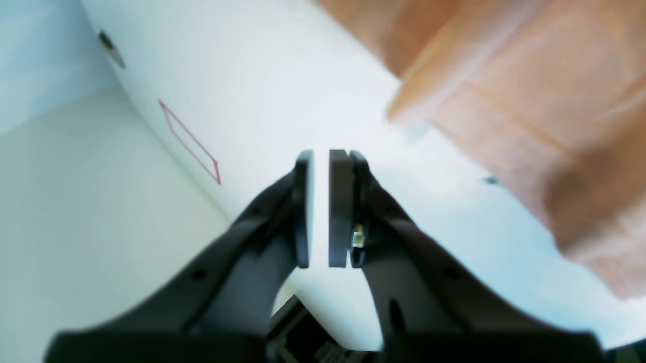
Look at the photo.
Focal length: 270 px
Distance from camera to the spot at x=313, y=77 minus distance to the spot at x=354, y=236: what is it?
~70 millimeters
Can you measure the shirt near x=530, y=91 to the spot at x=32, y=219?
~878 millimeters
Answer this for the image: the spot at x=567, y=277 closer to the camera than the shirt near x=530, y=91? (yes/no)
No
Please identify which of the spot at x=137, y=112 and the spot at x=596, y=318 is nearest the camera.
The spot at x=596, y=318
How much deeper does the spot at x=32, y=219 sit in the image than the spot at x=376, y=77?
~453 millimeters
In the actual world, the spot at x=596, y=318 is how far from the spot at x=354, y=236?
~126 millimeters
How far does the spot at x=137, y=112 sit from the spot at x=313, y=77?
~732 millimeters
